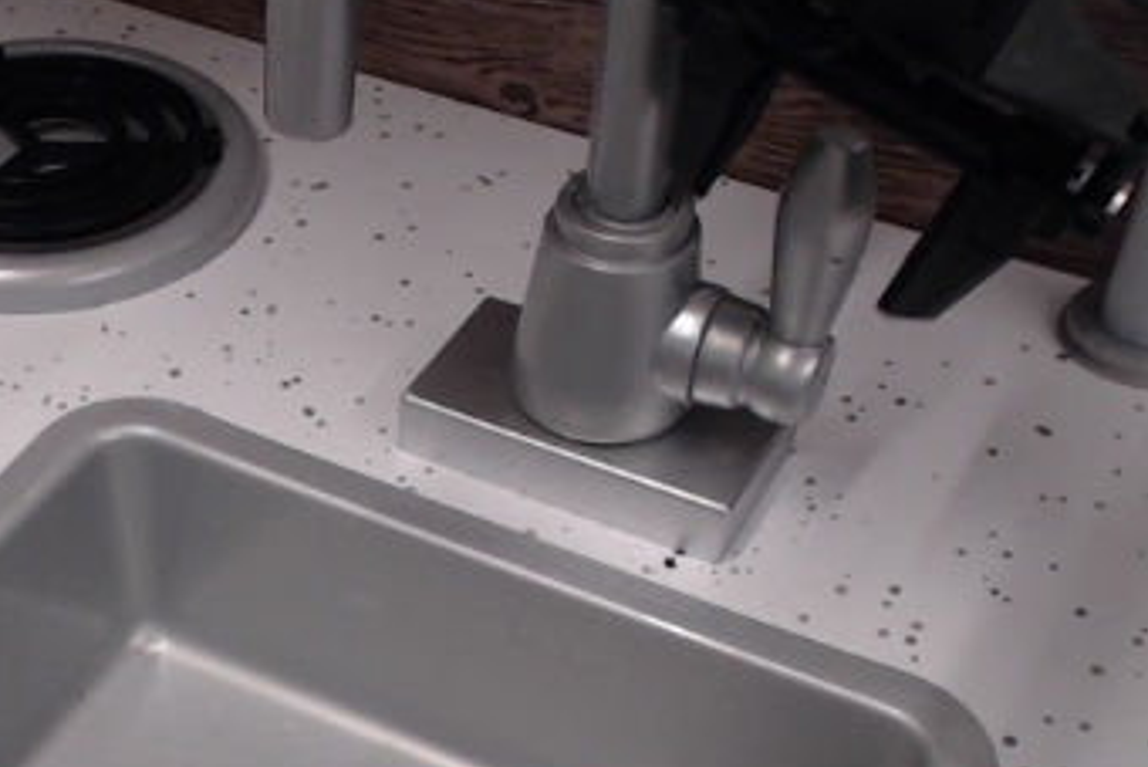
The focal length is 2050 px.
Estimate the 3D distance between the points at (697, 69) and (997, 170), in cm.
6.4
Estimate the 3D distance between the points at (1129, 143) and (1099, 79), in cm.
1.5
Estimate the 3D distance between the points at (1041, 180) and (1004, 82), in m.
0.022
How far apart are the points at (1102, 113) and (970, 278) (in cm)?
4.6
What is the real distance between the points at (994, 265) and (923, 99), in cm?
3.7
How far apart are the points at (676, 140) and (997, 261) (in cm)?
7.3
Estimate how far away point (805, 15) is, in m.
0.418
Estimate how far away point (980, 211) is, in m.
0.412
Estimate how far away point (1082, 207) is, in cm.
41.0
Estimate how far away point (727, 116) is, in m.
0.430
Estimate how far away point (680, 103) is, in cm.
43.6
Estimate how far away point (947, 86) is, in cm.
41.5
